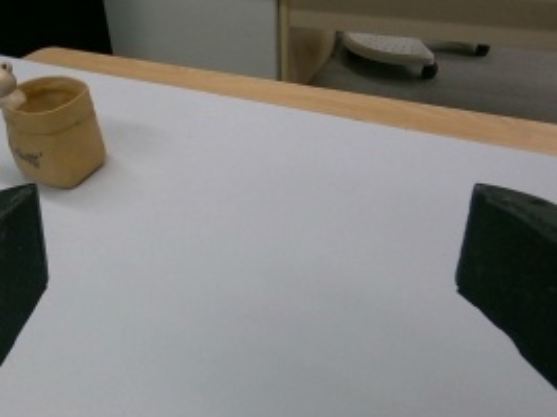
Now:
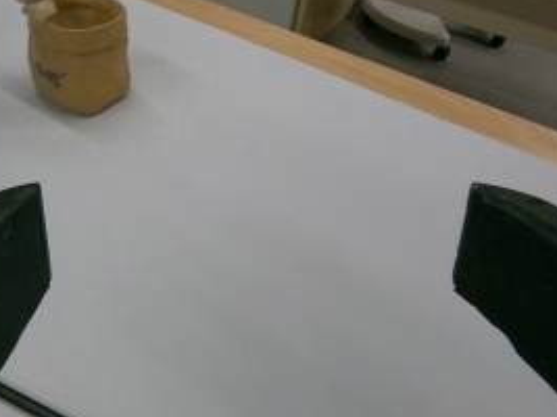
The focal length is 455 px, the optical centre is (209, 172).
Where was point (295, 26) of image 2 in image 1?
[281, 74]
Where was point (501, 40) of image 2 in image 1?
[486, 48]
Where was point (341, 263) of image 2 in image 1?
[320, 282]
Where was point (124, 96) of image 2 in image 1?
[103, 165]
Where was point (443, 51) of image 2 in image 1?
[430, 69]
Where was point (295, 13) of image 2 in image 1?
[278, 62]
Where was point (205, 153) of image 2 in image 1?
[181, 202]
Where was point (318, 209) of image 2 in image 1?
[293, 235]
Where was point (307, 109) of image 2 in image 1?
[276, 144]
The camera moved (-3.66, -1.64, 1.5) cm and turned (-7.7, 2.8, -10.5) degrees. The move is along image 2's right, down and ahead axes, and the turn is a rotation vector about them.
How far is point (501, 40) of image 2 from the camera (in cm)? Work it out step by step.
Same point in image 1: (486, 48)
Lens distortion: small
Without the rotation = (486, 48) rotated by (7.7, -2.8, 10.5) degrees = (490, 37)
Parallax in x = 490 - 501 = -11 px
Pixels from centre = 490 - 209 = 281 px
Depth = (focal length * move right - pixels from centre * move ahead) / parallax = (455 * (-3.66) - 281 * 1.5) / (-11) = (-1665.3 - 421.5) / (-11) = -2086.8 / (-11) = 189.7 cm
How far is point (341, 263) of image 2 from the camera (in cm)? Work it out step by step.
Same point in image 1: (320, 282)
Lens distortion: small
Without the rotation = (320, 282) rotated by (7.7, -2.8, 10.5) degrees = (279, 234)
Parallax in x = 279 - 341 = -62 px
Pixels from centre = 279 - 209 = 70 px
Depth = (focal length * move right - pixels from centre * move ahead) / parallax = (455 * (-3.66) - 70 * 1.5) / (-62) = (-1665.3 - 105) / (-62) = -1770.3 / (-62) = 28.6 cm
